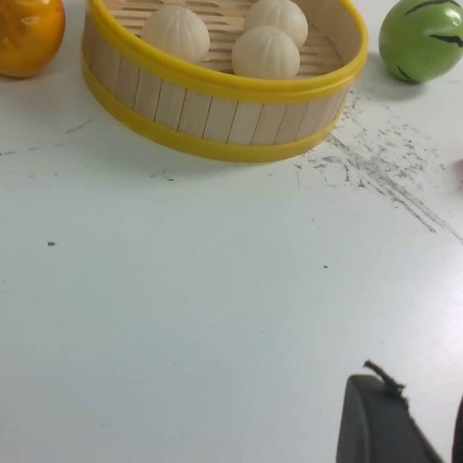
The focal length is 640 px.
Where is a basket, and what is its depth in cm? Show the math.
Location: (219, 115)
Opposite edges: (85, 81), (353, 81)
Apparent size = 353 − 85 = 268 px
Real size ≈ 20.0 cm
Depth = focal length × real size / apparent size = 640 × 20.0 / 268 = 47.8 cm
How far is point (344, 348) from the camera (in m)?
0.38
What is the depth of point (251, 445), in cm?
32.4
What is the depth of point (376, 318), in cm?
39.7
